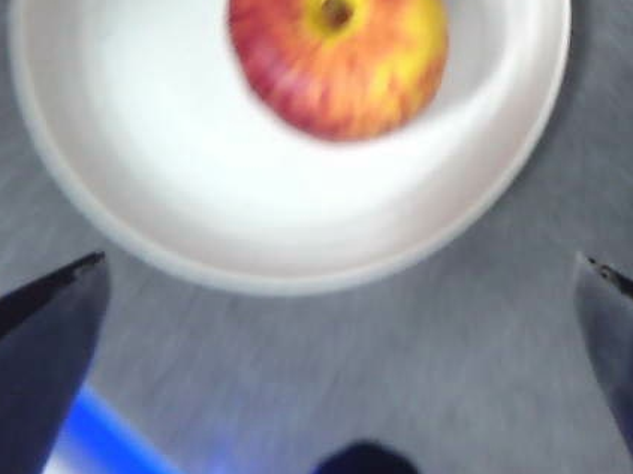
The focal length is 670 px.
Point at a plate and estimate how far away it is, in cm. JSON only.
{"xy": [147, 124], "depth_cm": 26.6}
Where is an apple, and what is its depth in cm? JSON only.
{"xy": [337, 15], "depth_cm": 19.9}
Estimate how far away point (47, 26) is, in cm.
25.7
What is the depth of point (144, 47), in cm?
26.8
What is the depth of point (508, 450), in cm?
25.2
